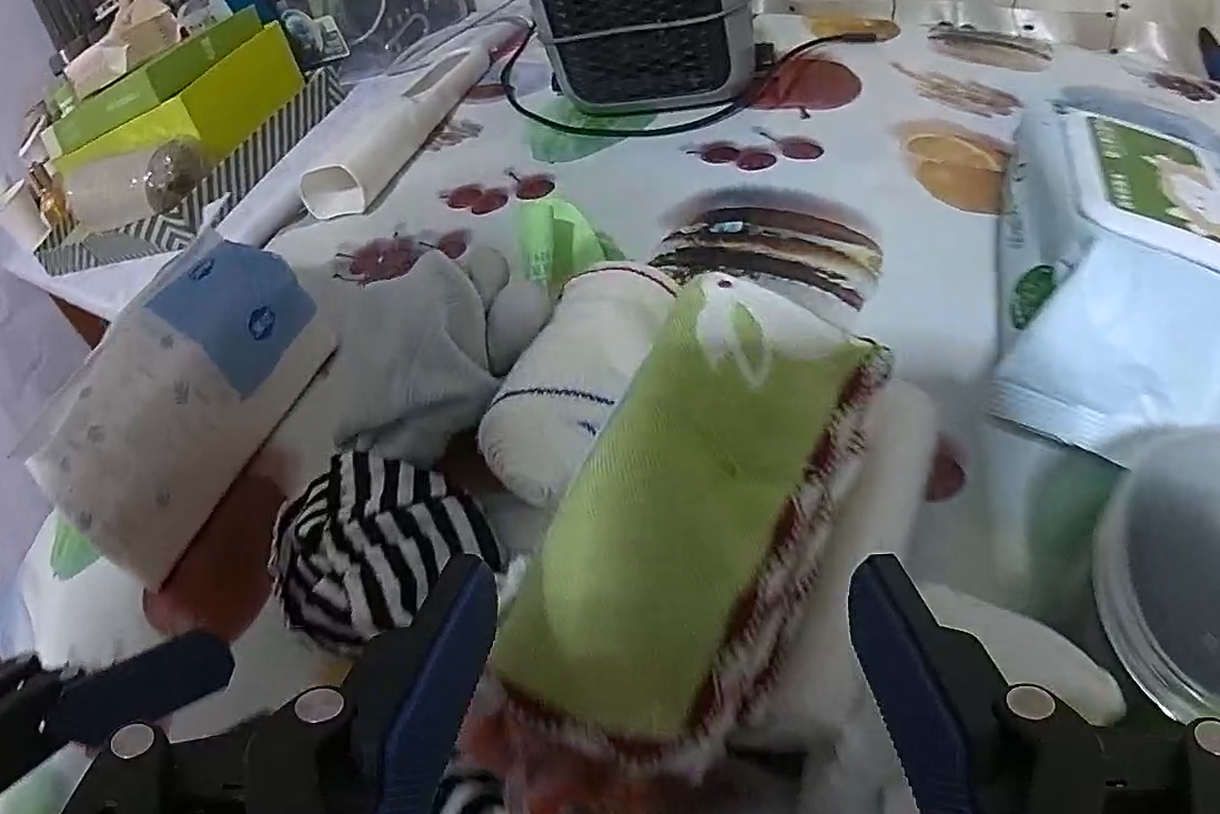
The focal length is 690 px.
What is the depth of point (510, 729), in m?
0.124
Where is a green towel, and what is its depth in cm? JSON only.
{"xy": [655, 610], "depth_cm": 12.8}
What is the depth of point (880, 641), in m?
0.096
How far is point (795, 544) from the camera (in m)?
0.134
